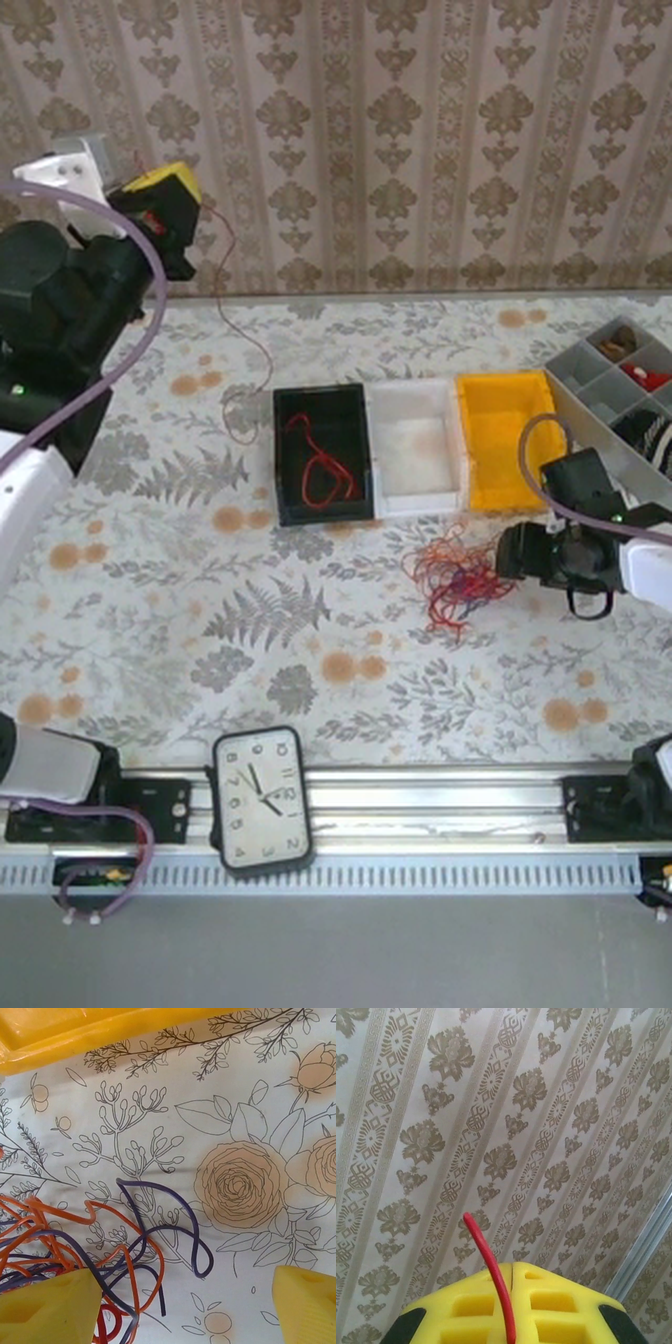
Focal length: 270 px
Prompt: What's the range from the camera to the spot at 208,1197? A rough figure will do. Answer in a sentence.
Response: The spot at 208,1197 appears at a camera distance of 0.12 m.

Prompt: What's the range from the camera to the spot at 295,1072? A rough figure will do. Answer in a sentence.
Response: The spot at 295,1072 appears at a camera distance of 0.11 m.

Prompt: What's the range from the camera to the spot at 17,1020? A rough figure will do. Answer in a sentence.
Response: The spot at 17,1020 appears at a camera distance of 0.09 m.

